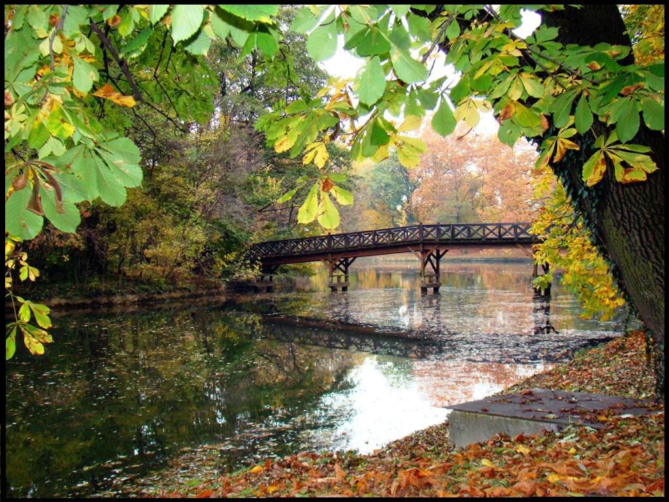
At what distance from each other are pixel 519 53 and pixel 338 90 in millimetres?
829

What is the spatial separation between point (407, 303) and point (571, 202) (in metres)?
18.4

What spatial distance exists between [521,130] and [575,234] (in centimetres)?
618

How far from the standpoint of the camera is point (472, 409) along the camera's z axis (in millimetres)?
5285

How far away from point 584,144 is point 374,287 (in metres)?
26.6

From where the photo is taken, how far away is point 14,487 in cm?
602

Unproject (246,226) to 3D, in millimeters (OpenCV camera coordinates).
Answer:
(-3884, -1083, 24562)

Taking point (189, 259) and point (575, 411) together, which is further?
point (189, 259)

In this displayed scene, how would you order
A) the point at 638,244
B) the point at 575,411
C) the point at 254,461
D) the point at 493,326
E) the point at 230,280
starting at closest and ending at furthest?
the point at 638,244 < the point at 575,411 < the point at 254,461 < the point at 493,326 < the point at 230,280

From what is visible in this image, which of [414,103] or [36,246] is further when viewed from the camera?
[36,246]

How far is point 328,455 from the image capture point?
5.91 metres

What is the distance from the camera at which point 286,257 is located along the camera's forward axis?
28500mm

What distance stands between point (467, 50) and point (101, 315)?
18704 mm

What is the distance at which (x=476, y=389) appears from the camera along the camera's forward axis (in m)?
9.42

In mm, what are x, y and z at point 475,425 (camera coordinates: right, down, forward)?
(1314, 1625, 5188)

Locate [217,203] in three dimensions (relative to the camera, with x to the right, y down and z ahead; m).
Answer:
(-4.94, -2.00, 23.41)

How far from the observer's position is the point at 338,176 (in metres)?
2.37

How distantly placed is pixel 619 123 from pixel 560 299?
21.1 m

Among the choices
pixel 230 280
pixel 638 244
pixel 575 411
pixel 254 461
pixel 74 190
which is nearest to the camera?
pixel 74 190

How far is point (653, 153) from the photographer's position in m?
3.10

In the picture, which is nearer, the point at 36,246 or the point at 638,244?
the point at 638,244

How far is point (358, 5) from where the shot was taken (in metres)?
1.70

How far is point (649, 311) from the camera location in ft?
10.5
